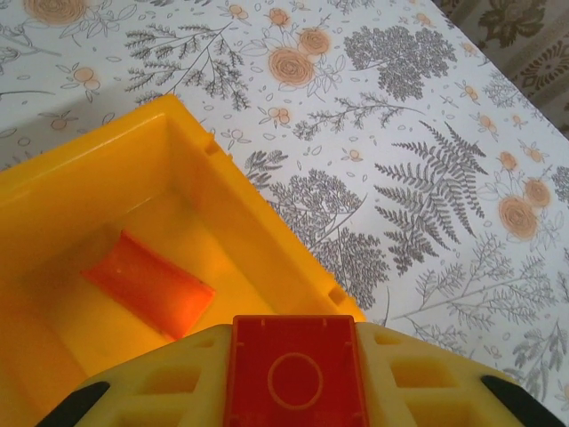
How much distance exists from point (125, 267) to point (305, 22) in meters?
0.265

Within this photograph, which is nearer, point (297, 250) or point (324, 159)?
point (297, 250)

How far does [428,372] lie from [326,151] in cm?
21.8

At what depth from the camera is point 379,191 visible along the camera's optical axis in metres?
0.273

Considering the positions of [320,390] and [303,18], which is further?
[303,18]

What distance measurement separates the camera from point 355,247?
0.821 feet

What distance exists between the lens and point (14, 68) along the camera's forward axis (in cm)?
22.9

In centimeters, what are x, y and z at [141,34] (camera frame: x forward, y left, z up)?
(26.5, 11.3, 13.9)

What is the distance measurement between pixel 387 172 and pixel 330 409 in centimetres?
23.5

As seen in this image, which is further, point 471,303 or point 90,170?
point 471,303

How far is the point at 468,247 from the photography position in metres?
0.278

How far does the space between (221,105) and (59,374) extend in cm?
19.6

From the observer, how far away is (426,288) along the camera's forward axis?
0.254 meters

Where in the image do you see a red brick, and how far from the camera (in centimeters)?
(294, 370), 7.6 centimeters

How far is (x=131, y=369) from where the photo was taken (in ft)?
0.224

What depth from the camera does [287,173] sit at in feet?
0.843

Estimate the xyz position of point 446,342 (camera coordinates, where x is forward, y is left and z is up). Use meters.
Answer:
(0.243, -0.113, -0.091)

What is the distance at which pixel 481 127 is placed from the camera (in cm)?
33.2
